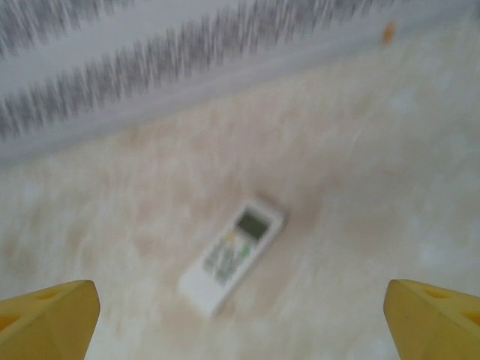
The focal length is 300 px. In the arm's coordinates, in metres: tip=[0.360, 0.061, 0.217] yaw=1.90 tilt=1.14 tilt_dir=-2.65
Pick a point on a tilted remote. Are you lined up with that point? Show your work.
Tilted remote: pixel (232, 255)
Spot straight below the gripper: below the picture
Gap right in the picture ≈ -0.073 m
Gap up in the picture ≈ 0.101 m
Picture right, in the arm's axes = (cos(yaw), sin(yaw)) = (cos(1.90), sin(1.90)) = (-0.323, 0.946)
Picture up, in the arm's axes = (-sin(yaw), cos(yaw)) = (-0.946, -0.323)
Move = gap right × picture right + gap up × picture up = -0.073 × (-0.323, 0.946) + 0.101 × (-0.946, -0.323) = (-0.072, -0.102) m
Goal = tip + move = (0.360, 0.061) + (-0.072, -0.102) = (0.288, -0.041) m
Distance to move = √((-0.072)² + (-0.102)²) = 0.125 m
Lined up (within 0.02 m)? 0.125 ≥ 0.02, so no
